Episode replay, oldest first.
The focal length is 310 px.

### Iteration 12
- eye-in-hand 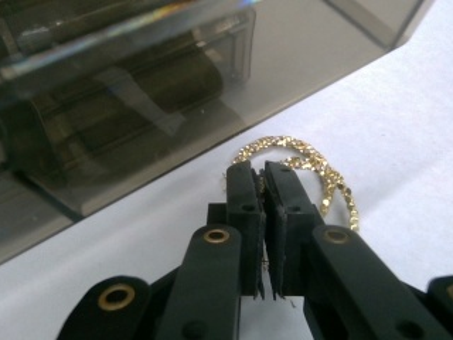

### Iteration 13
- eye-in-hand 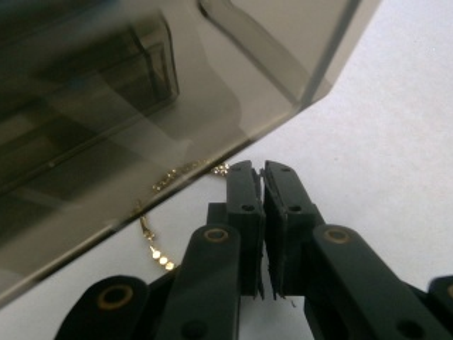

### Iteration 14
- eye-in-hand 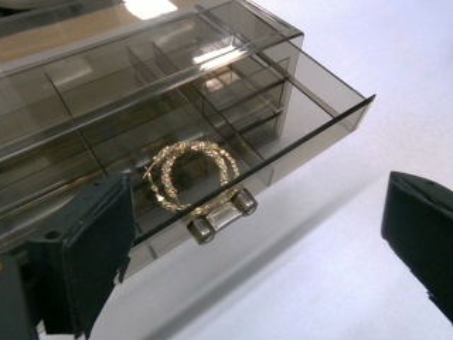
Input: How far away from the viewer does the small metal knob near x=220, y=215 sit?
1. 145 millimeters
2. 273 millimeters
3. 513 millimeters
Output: 1. 145 millimeters
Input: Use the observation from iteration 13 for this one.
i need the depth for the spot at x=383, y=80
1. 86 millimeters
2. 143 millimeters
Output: 2. 143 millimeters
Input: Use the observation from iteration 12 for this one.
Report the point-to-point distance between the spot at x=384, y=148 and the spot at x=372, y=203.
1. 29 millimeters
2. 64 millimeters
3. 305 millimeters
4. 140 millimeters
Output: 1. 29 millimeters
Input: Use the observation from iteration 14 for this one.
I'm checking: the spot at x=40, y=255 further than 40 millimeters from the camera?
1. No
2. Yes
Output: 2. Yes
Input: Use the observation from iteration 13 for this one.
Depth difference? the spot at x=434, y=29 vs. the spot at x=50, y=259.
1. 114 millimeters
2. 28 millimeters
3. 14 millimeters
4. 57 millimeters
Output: 4. 57 millimeters
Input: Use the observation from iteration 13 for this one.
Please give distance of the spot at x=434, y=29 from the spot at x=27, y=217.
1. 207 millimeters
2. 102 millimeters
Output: 1. 207 millimeters
